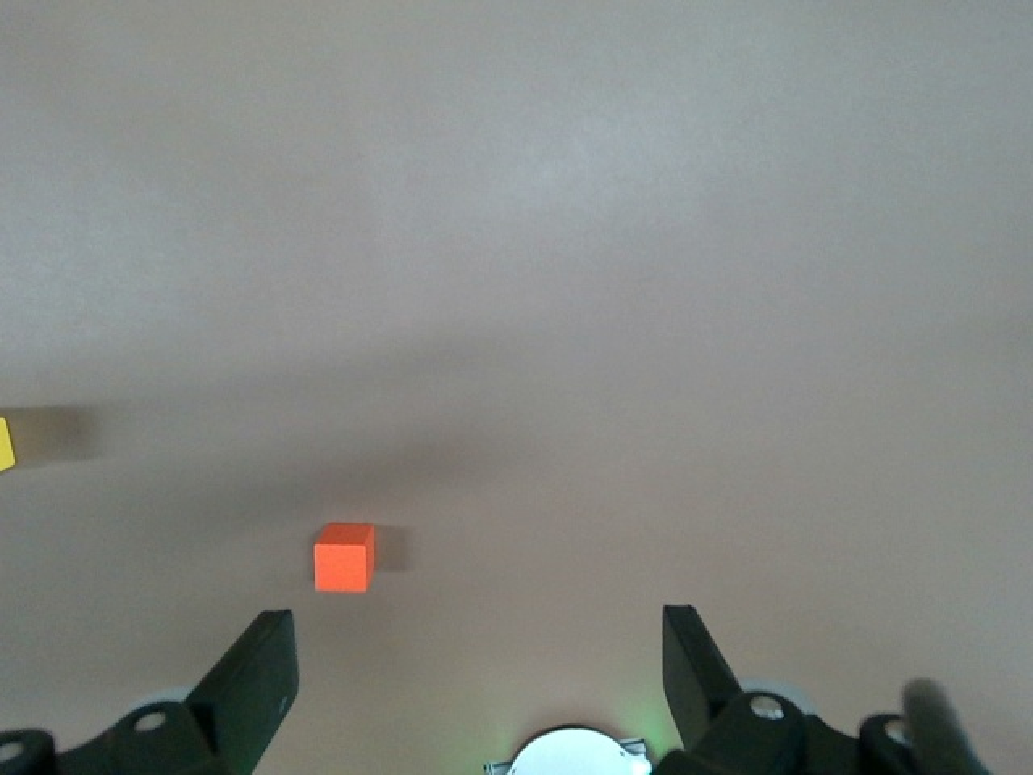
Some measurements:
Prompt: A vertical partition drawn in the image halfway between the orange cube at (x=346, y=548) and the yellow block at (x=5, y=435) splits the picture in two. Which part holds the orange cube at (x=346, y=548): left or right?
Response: Right.

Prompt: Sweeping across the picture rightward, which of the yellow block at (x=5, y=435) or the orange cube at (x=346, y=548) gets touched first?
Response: The yellow block.

